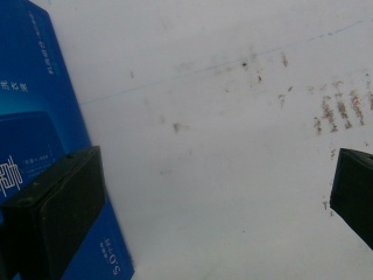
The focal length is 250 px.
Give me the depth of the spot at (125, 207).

23.4cm

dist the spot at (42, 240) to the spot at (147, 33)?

18.8cm

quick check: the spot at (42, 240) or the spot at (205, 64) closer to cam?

the spot at (42, 240)

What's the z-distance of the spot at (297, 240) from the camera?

22.1cm

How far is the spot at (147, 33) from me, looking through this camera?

21.1cm

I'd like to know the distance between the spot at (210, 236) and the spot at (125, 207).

8.2cm

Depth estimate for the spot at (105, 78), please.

22.0cm

